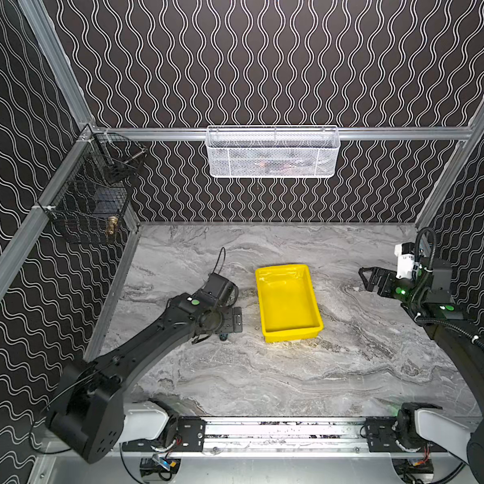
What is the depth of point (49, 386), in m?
0.780
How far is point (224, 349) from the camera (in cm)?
90.2
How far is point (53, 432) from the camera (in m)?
0.434
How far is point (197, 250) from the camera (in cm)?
114.6
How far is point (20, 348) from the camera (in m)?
0.689
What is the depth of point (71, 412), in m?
0.435
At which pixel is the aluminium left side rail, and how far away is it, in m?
(20, 262), 0.636 m
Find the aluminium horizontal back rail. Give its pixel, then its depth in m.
(98, 134), 0.928 m
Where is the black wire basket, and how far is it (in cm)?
(92, 199), 93.5 cm
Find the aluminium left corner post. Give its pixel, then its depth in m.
(42, 27), 0.722 m
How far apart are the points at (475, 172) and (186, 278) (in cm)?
101.5
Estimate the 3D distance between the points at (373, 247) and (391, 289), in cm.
45.3
